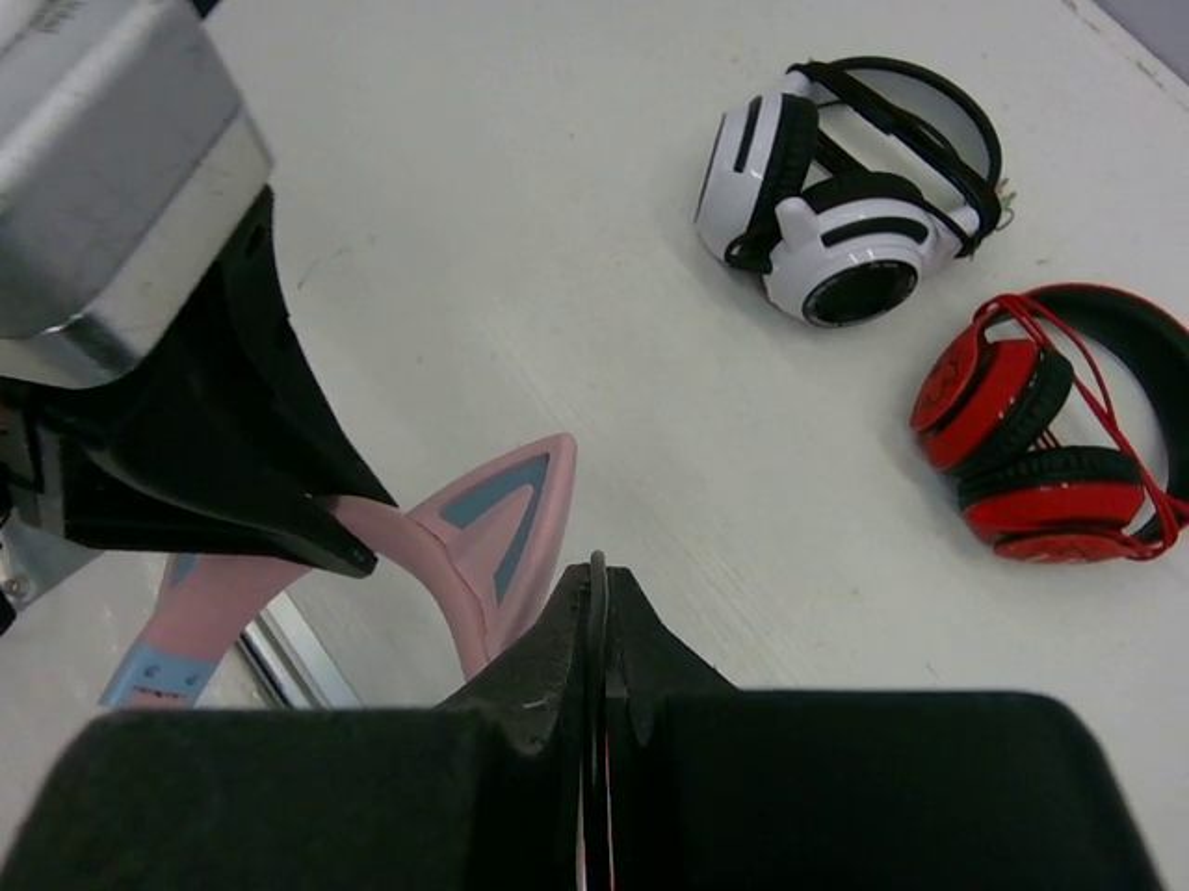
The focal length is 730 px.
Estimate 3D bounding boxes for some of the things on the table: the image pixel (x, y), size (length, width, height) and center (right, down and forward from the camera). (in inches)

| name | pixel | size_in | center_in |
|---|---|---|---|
| white black headphones | [833, 242] | [8.2, 6.0, 3.8] | [6.5, -6.4, 17.1] |

